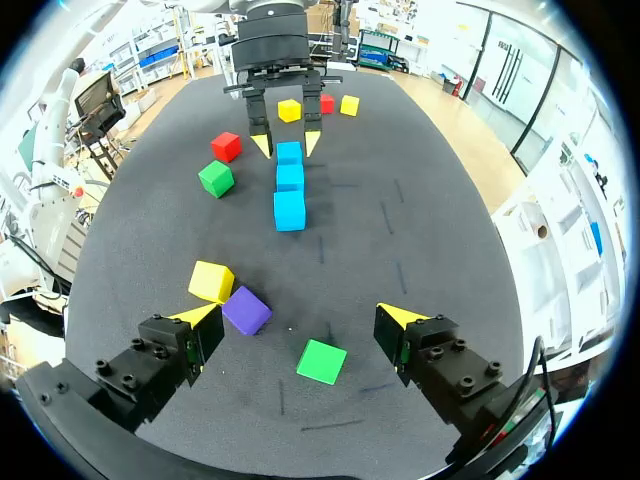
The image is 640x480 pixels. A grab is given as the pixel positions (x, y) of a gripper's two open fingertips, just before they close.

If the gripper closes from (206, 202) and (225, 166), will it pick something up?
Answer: Yes

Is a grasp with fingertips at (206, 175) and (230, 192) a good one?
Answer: Yes

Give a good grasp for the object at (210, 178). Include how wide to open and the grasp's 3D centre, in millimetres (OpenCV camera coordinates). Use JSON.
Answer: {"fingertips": [[201, 198], [233, 169]], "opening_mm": 59, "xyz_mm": [-113, -64, 248]}

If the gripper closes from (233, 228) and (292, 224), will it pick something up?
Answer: No

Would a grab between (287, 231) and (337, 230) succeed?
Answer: No

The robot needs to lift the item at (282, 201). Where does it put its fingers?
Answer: [[266, 217], [313, 214]]

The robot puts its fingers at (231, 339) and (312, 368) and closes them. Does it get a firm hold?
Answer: No

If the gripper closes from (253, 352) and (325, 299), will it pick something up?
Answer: No

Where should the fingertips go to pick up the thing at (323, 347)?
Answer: [[289, 349], [347, 369]]

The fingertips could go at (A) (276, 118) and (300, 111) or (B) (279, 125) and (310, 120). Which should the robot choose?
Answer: A

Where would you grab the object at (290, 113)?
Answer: [[274, 116], [303, 112]]

